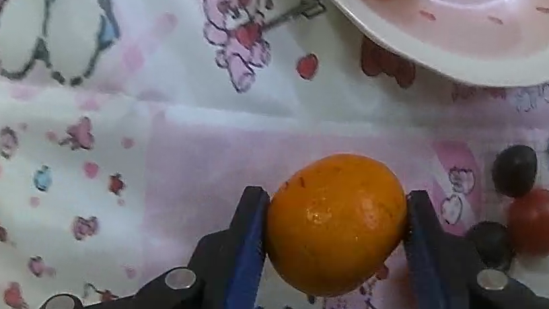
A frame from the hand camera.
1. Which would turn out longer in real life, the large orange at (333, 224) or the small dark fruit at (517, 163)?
large orange
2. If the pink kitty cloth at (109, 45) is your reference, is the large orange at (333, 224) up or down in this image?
down
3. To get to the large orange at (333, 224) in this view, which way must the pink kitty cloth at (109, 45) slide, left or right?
right
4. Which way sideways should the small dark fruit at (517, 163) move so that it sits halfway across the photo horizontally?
left
